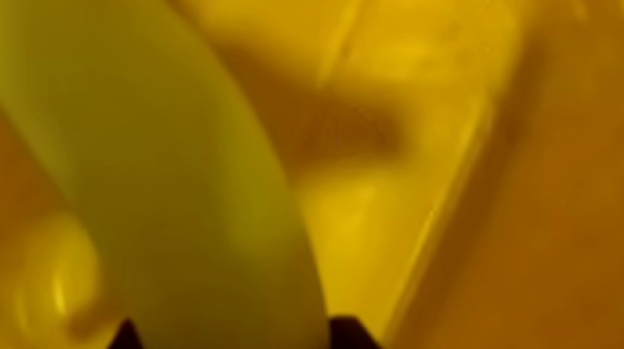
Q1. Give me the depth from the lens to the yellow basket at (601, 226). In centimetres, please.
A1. 18 centimetres

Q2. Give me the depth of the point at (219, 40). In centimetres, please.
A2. 21 centimetres

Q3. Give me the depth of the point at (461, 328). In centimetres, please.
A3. 22 centimetres

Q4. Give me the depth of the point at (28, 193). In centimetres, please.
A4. 19 centimetres

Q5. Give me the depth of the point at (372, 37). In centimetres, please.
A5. 22 centimetres

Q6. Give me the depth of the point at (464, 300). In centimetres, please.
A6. 22 centimetres

